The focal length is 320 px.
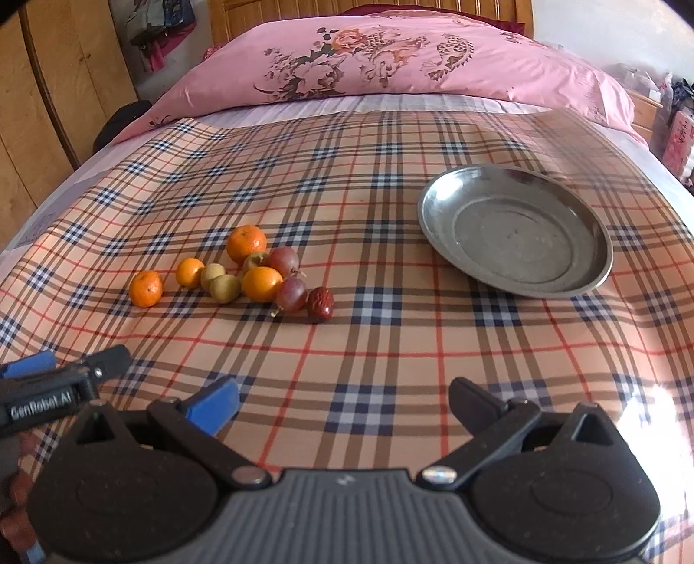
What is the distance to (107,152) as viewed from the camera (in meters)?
0.846

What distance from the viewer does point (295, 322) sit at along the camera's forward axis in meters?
0.269

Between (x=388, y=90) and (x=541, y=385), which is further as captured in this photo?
(x=388, y=90)

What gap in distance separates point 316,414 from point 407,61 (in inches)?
33.12

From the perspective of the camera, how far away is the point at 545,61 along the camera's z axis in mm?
624

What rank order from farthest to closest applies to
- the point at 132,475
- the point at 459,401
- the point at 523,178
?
the point at 523,178, the point at 459,401, the point at 132,475

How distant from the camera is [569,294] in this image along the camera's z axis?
216 mm

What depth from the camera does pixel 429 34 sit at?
0.650m

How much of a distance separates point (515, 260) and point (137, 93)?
9.024 feet

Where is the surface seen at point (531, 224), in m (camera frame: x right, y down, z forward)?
(0.205, -0.089, 0.311)

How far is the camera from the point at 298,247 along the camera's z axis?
33.1 cm

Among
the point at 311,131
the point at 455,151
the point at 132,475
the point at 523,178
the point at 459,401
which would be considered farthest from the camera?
the point at 311,131

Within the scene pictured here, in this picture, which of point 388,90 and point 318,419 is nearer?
point 318,419

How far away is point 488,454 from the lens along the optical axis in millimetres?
61

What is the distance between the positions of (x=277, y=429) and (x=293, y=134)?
0.533 metres

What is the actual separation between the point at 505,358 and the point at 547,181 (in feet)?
0.829

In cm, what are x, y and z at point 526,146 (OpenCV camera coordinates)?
(27.5, -24.2, 39.6)

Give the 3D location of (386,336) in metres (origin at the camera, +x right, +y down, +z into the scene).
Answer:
(0.031, 0.024, 0.245)

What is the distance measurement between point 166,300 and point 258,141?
0.402m

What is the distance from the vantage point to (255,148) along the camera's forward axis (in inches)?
21.46

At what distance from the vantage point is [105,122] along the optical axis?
1.449m

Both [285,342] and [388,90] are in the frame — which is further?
[388,90]

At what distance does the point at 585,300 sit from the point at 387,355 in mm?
194
